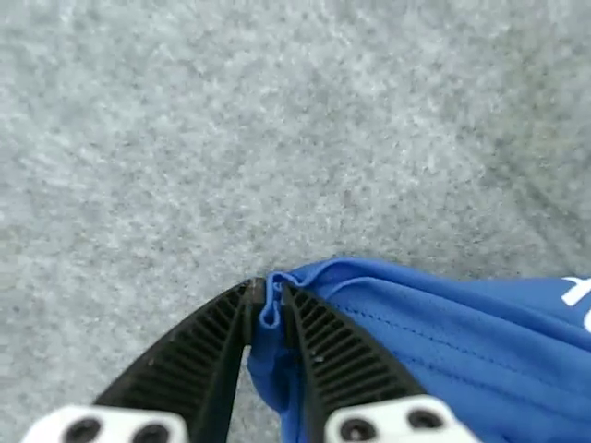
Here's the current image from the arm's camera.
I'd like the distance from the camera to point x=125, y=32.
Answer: 10.7 cm.
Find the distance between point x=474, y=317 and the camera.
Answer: 11.5 cm.
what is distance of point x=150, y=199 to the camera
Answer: 11.8 cm.
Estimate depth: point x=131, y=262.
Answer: 12.3 cm.
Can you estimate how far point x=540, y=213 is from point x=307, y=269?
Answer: 6.8 cm.
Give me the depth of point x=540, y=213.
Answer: 11.9 cm.
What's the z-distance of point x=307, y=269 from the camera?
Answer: 12.1 cm.
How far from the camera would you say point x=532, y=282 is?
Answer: 11.9 cm.
